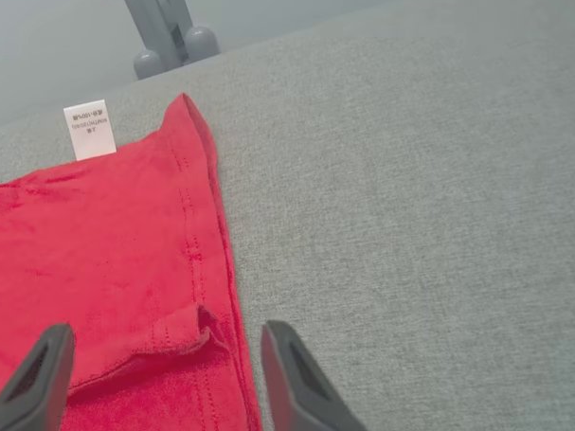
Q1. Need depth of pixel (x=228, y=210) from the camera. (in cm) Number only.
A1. 23.5

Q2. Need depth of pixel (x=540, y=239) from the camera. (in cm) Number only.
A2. 20.3

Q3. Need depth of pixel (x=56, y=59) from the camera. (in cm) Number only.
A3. 59.0

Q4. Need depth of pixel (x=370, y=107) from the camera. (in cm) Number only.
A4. 27.1

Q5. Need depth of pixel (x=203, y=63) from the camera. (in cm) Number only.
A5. 36.2

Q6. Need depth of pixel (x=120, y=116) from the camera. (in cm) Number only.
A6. 32.2

